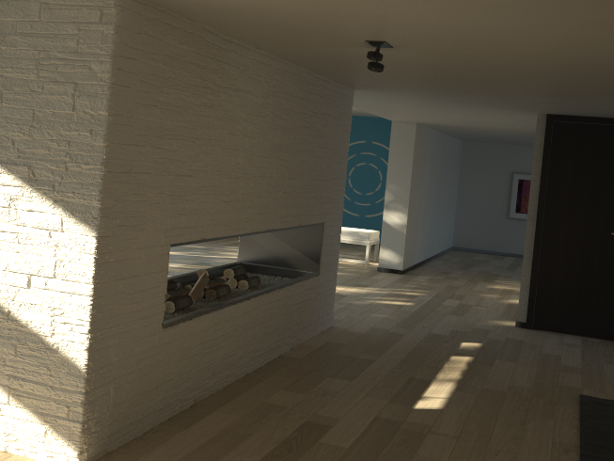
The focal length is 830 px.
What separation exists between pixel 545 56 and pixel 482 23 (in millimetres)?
887

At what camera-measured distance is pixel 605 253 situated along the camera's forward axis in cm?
752

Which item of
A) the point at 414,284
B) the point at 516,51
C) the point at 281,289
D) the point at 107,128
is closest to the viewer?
the point at 107,128

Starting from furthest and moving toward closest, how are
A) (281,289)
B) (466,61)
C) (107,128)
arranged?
1. (281,289)
2. (466,61)
3. (107,128)

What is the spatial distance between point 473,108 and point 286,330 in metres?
3.10

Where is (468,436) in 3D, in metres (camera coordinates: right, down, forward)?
(0.83, 1.05, 4.40)

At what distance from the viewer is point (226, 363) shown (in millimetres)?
4801

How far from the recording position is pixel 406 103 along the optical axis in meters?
7.80

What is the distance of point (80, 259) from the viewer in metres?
3.35

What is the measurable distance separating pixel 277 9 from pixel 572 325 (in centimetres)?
519

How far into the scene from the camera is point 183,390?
429 centimetres

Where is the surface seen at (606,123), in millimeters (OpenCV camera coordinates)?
(2622, -941, 7408)

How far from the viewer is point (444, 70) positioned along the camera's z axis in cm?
500

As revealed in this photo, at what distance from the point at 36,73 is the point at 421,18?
1.60 meters

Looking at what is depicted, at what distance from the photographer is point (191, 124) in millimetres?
4006

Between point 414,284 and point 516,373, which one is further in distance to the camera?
point 414,284

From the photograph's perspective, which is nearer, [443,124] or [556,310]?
[556,310]

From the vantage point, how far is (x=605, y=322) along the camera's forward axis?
7.55m

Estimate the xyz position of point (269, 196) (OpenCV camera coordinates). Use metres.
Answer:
(-0.23, -0.21, 5.18)

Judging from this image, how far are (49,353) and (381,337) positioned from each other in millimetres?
3681

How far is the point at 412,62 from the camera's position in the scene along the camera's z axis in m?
4.78

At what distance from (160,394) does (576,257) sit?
475cm

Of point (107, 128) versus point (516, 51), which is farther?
point (516, 51)
